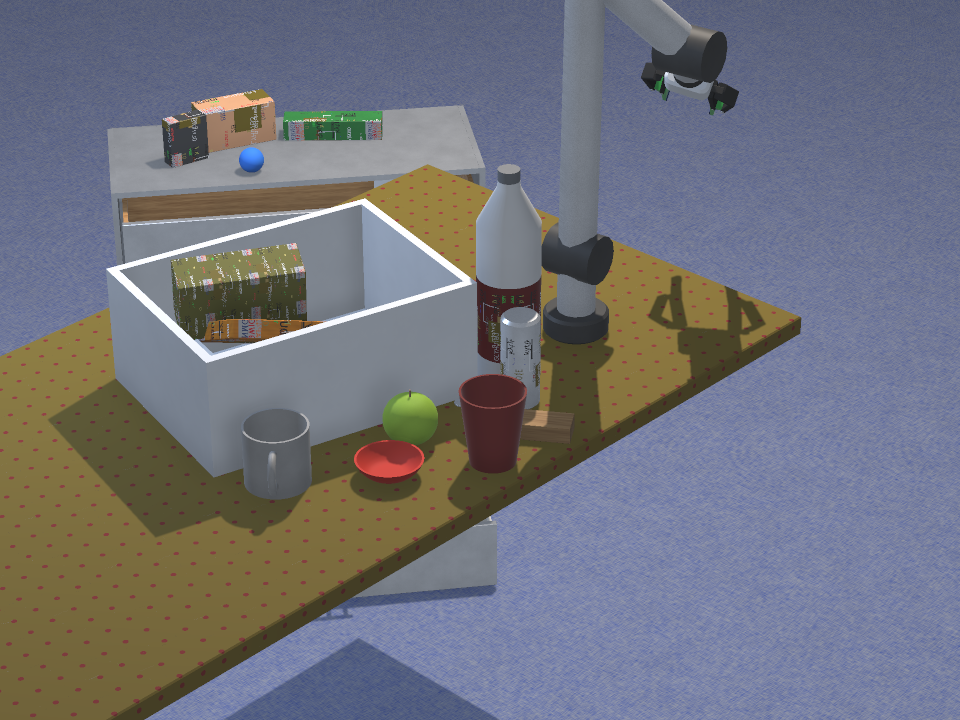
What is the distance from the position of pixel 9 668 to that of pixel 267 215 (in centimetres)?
144.0

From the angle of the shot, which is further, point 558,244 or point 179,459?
point 558,244

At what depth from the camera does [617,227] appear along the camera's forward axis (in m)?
5.713

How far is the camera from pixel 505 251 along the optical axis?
3.318 meters

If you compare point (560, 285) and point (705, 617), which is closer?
point (560, 285)

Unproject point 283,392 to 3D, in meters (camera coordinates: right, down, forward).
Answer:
(-0.253, 0.042, 3.234)

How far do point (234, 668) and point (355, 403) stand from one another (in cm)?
110.6

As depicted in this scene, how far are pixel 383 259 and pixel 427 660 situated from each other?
1.012 metres

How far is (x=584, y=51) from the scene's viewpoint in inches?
131.22

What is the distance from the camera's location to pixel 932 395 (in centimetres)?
505.8

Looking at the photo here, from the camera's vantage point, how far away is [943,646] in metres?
4.322

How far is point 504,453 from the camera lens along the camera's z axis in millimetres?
3222

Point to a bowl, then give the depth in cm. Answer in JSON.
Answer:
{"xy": [389, 461], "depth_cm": 325.5}

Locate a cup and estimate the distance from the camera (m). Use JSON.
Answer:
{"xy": [492, 420], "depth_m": 3.185}

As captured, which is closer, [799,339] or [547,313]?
[547,313]

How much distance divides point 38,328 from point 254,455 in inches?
88.76

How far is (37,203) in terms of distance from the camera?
19.135 ft

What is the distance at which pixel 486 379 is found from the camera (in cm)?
324.9

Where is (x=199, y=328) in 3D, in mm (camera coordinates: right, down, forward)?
(-373, -42, 3337)
